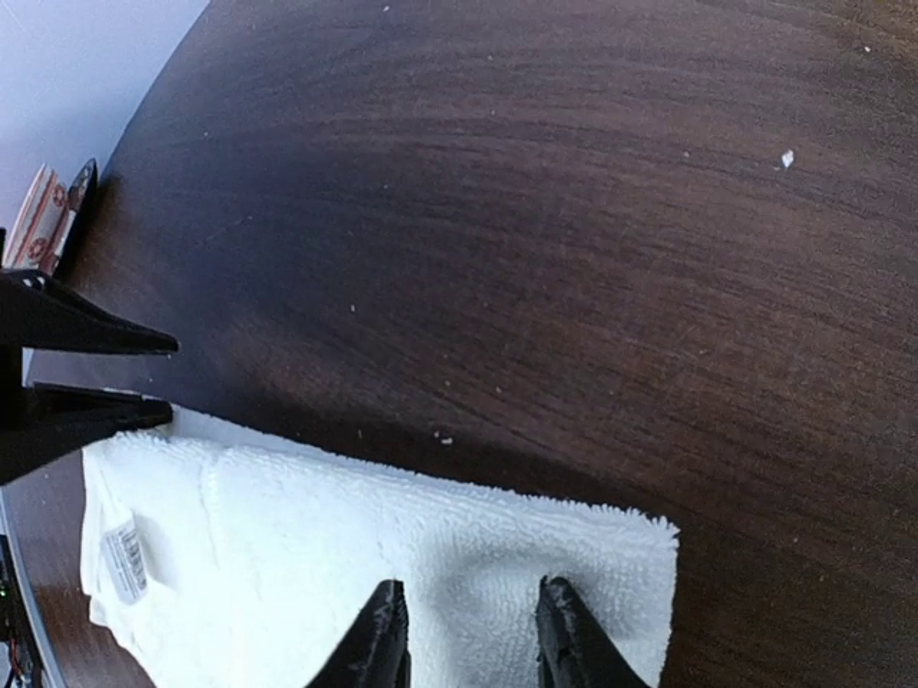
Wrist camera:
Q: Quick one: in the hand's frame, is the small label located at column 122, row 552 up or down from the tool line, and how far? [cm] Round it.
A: It's 5 centimetres down.
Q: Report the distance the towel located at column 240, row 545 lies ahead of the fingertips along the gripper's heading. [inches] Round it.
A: Around 1 inch to go.
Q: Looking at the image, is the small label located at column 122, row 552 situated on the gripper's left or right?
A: I'd say left.
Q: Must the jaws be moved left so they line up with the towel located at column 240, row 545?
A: yes
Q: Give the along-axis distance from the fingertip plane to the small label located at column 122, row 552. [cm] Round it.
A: Roughly 4 centimetres ahead of the tips.
